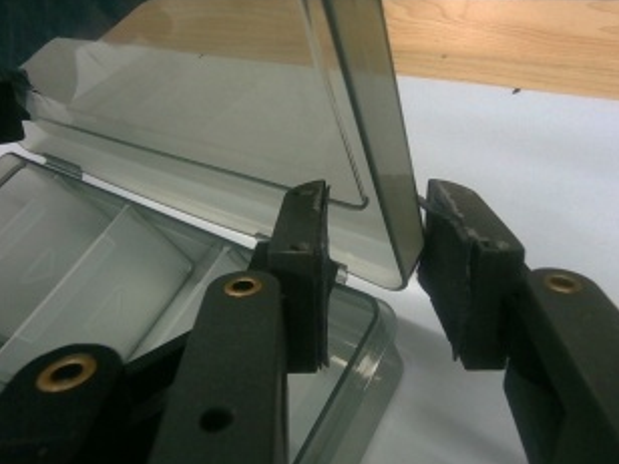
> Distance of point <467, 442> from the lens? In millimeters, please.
113 millimeters
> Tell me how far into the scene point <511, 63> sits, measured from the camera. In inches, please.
8.5 inches
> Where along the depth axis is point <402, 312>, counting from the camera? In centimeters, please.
14.2 centimeters
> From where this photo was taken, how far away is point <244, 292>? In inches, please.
2.8 inches
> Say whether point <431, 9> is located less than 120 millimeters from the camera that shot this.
Nope
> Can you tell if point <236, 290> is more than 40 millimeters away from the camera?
Yep
